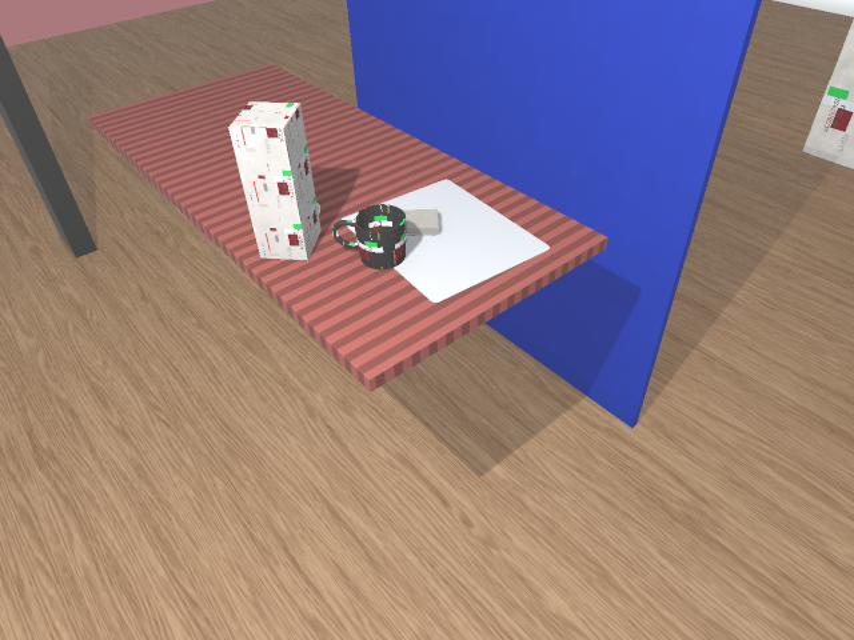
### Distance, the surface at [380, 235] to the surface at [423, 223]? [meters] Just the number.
0.142

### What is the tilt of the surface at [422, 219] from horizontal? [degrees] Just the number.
0

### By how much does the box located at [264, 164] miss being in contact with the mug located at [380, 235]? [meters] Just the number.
0.042

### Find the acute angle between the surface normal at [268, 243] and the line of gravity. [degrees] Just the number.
90

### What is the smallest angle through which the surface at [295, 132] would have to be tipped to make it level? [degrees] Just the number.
90

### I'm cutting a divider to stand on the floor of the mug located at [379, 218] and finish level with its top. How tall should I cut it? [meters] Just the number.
0.074

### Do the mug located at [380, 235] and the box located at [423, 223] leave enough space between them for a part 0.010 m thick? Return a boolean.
True

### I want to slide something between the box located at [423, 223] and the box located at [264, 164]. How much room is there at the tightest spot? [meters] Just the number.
0.131

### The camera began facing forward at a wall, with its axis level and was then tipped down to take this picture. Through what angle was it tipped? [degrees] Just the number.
41

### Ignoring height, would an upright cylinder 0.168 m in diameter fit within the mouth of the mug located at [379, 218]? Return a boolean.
False

